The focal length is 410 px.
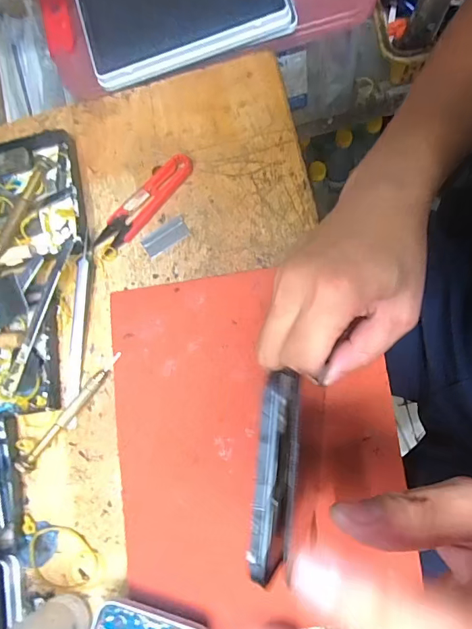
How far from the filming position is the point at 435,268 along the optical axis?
0.449 meters

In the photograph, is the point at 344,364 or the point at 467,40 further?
the point at 467,40

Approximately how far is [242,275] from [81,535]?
0.751 ft

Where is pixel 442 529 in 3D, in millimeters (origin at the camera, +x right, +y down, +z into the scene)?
(77, 80, 139)

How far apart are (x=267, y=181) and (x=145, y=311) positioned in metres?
0.142

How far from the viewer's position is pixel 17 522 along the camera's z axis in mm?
313

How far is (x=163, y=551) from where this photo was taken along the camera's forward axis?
0.289 m

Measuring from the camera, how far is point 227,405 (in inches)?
11.98

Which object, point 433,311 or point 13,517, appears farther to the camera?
point 433,311

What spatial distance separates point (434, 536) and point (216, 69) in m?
0.378

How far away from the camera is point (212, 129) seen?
36.0 centimetres

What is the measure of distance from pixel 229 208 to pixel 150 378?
0.148 m

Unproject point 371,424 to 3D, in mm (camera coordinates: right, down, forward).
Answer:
(98, 81, 280)

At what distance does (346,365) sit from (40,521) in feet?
0.837

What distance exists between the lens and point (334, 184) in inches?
34.45

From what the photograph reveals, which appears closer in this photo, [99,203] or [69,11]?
[99,203]

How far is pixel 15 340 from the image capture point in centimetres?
33.5

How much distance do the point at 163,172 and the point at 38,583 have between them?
1.068 ft

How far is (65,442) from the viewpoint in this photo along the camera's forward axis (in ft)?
1.068

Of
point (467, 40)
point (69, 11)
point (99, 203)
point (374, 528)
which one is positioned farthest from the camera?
point (69, 11)

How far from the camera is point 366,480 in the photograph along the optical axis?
0.266 m

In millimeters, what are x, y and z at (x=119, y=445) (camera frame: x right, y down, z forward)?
(-85, 101, 314)

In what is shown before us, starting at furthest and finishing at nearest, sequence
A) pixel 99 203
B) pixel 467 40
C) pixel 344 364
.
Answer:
1. pixel 99 203
2. pixel 467 40
3. pixel 344 364
